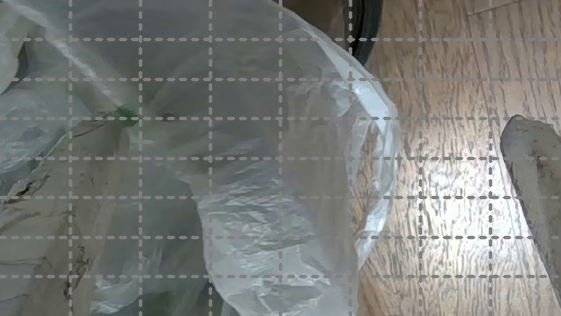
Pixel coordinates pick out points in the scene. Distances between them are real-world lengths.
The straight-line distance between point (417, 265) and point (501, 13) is 26 centimetres.
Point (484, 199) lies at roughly 45 centimetres from the camera.
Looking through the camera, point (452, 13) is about 37 centimetres away.
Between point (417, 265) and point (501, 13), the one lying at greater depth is point (417, 265).
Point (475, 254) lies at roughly 48 centimetres from the camera.
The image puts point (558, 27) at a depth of 36 centimetres.
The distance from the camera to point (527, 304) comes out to 49 centimetres.
